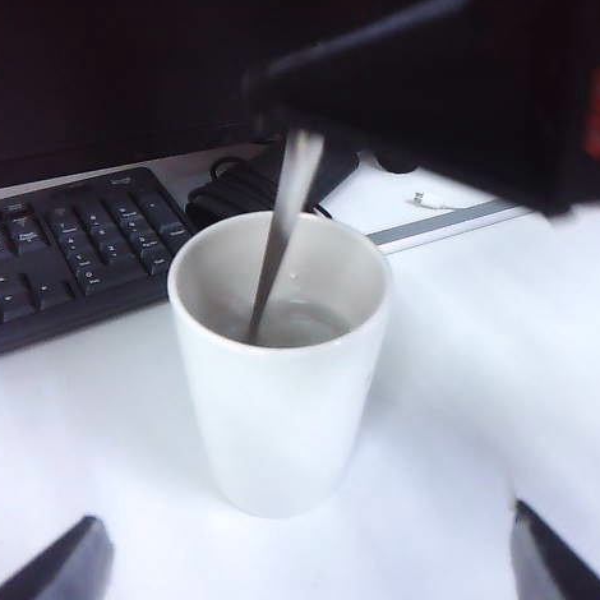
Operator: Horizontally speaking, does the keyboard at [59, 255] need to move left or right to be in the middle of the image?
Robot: Right
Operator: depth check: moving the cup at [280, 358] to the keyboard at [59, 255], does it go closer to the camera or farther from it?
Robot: Farther
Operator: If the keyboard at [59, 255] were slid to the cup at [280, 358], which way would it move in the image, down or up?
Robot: Down
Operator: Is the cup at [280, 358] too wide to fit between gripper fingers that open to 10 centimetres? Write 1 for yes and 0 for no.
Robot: 0
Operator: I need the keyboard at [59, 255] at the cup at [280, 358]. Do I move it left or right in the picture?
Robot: Right
